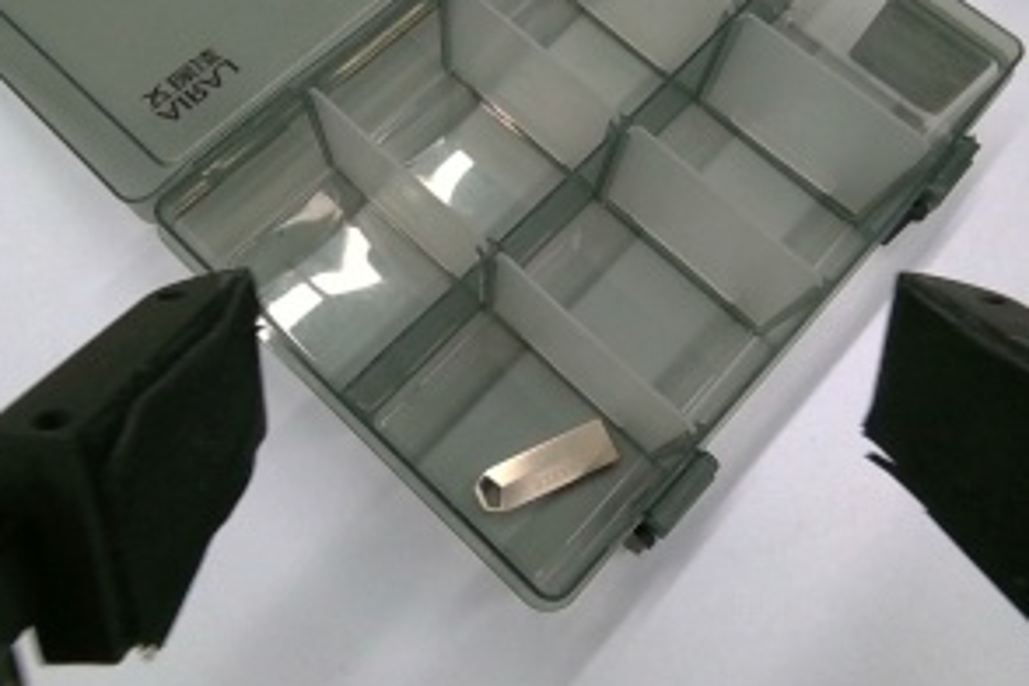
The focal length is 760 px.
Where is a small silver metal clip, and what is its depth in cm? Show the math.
Location: (565, 460)
Edge pixels: (479, 502), (607, 438)
Span in the image = √((607 − 479)² + (502 − 438)²) = 143 px
Physical span ≈ 3.8 cm
Depth = focal length × physical span / span in the image = 760 × 3.8 / 143 = 20.2 cm
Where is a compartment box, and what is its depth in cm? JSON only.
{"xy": [551, 127], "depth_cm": 21.7}
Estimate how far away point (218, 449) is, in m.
0.085
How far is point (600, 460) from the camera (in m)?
0.201
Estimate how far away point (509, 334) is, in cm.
21.3
